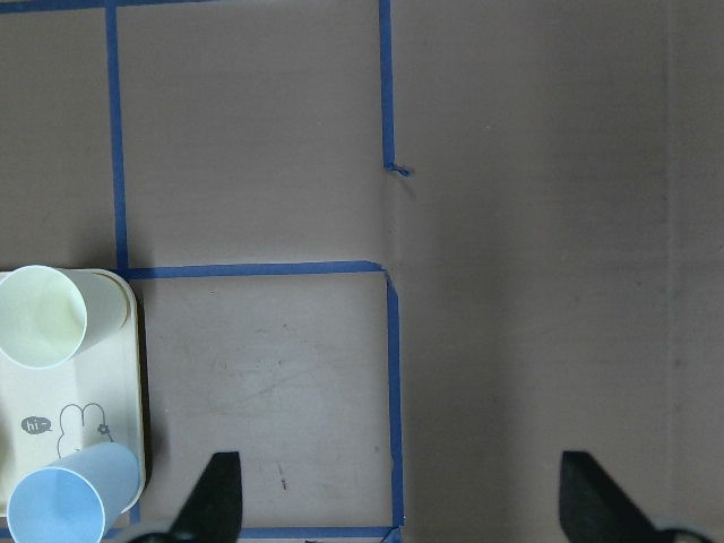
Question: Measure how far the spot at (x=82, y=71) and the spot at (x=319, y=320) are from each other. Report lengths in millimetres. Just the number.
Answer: 304

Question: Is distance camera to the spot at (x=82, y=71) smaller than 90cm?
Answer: yes

